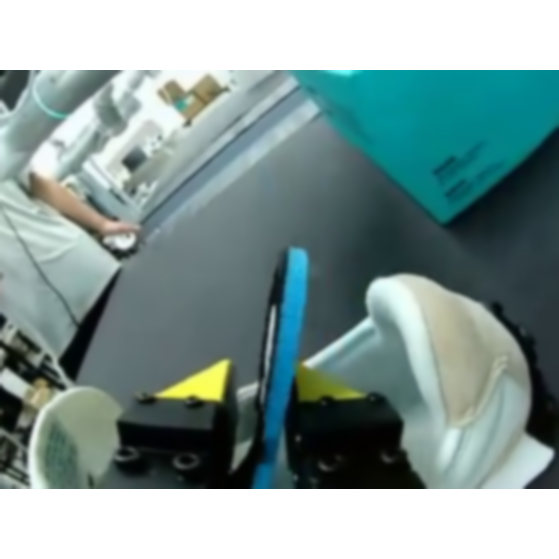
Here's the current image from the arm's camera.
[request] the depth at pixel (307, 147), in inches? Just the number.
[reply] 21.8
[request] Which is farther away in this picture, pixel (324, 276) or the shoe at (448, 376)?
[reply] pixel (324, 276)
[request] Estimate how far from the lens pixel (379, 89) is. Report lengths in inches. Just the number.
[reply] 7.3
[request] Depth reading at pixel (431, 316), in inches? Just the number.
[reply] 3.8
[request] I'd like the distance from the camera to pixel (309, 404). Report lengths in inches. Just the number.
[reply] 3.5
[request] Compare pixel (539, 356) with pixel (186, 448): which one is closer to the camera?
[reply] pixel (186, 448)
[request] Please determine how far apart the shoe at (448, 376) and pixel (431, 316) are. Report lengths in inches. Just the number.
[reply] 0.7
